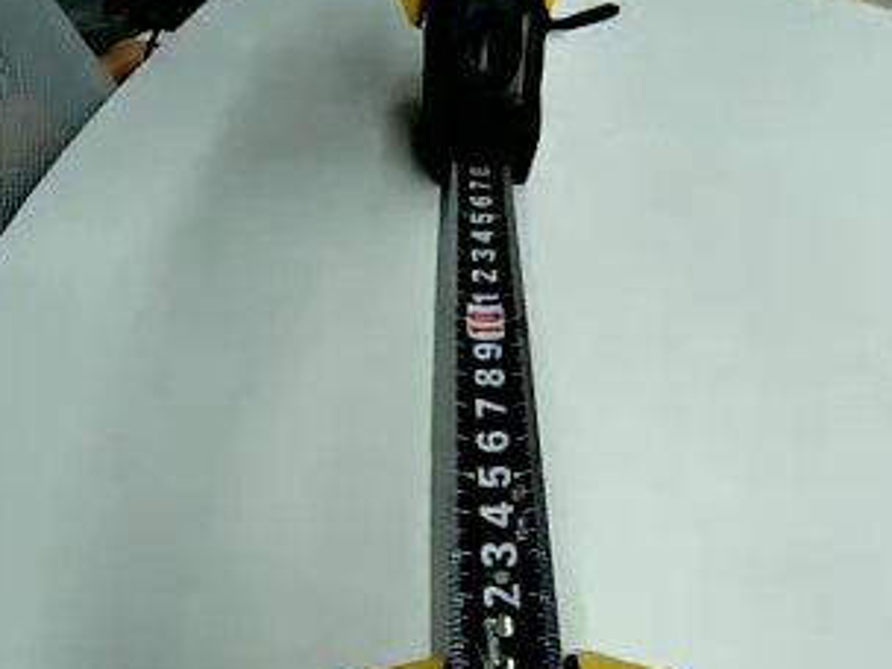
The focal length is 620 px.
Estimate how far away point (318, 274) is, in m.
0.20
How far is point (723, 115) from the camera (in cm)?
29.5
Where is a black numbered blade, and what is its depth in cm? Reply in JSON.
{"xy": [500, 588], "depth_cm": 13.0}
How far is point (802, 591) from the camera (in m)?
0.14
